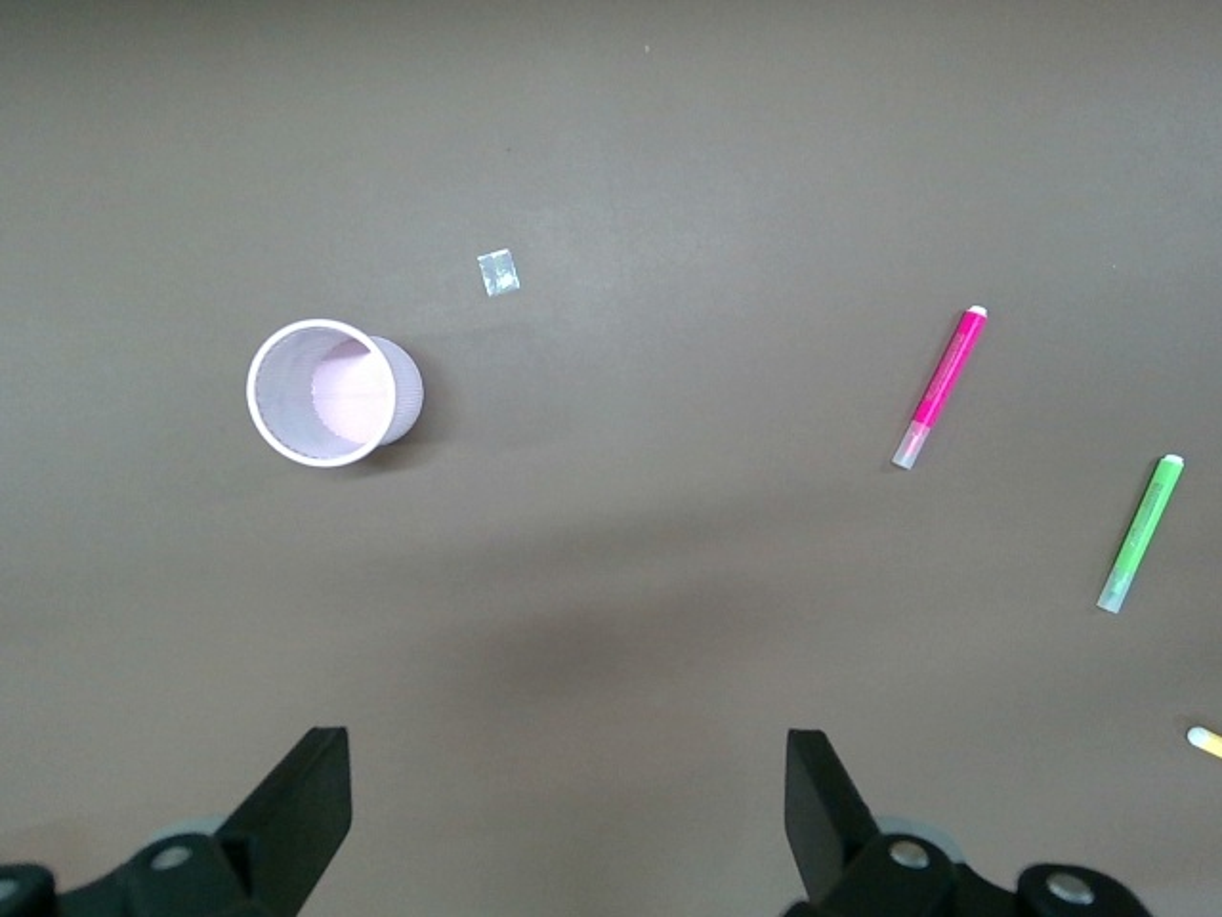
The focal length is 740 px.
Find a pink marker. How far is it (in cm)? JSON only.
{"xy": [974, 319], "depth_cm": 55.0}
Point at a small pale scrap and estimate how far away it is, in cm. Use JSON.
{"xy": [499, 268], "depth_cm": 53.7}
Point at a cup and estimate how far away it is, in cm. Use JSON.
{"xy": [333, 390], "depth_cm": 53.6}
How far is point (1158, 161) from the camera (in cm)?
54.7
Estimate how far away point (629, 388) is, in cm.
55.2
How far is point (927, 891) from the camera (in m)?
0.097
